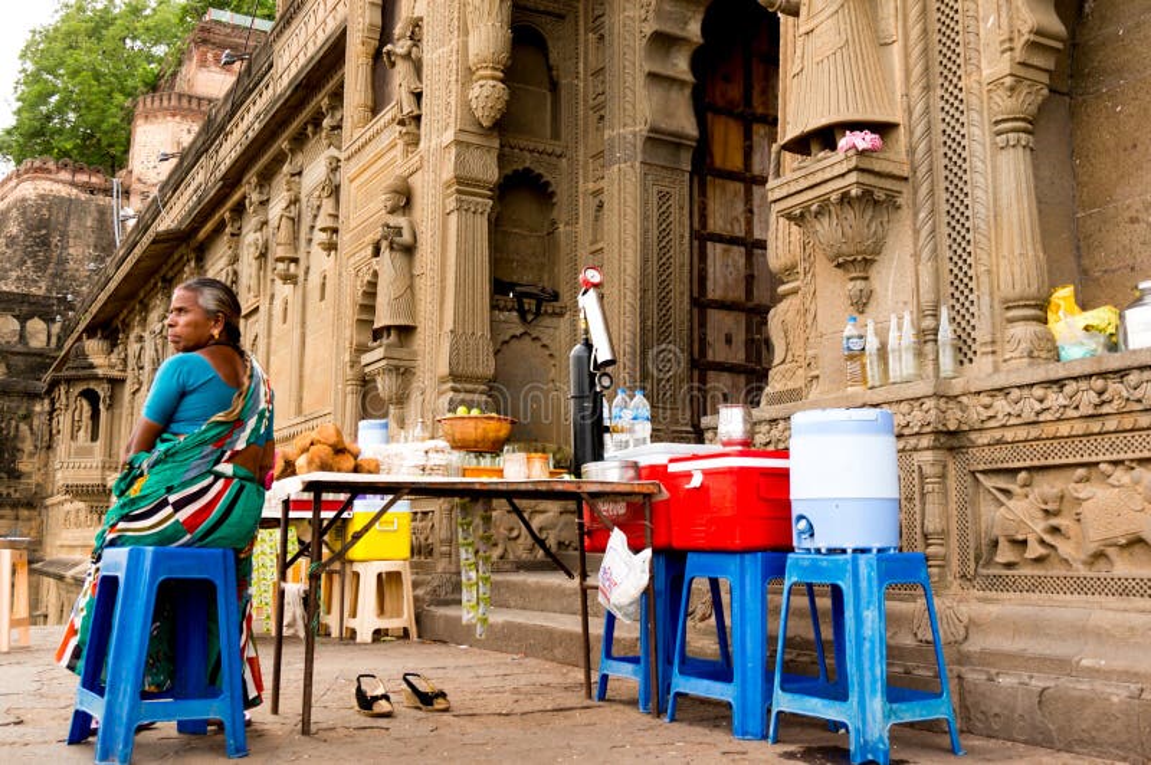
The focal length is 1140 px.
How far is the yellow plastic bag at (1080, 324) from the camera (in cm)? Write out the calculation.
Edge pixels: (1068, 285), (1068, 361)
True size ≈ 30.8 cm
Apparent size = 361 − 285 = 76 px
Depth = focal length × true size / apparent size = 1140 × 30.8 / 76 = 462.0 cm
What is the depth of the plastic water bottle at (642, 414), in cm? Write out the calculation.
Edge pixels: (639, 389), (641, 445)
True size ≈ 27.9 cm
Apparent size = √((641 − 639)² + (445 − 389)²) = 56 px
Depth = focal length × true size / apparent size = 1140 × 27.9 / 56 = 568.0 cm
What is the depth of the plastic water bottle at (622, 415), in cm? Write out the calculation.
Edge pixels: (621, 386), (620, 450)
True size ≈ 31.4 cm
Apparent size = √((621 − 620)² + (450 − 386)²) = 64 px
Depth = focal length × true size / apparent size = 1140 × 31.4 / 64 = 559.3 cm
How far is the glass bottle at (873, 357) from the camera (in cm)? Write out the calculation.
Edge pixels: (872, 319), (876, 387)
True size ≈ 31.1 cm
Apparent size = √((876 − 872)² + (387 − 319)²) = 68 px
Depth = focal length × true size / apparent size = 1140 × 31.1 / 68 = 521.4 cm
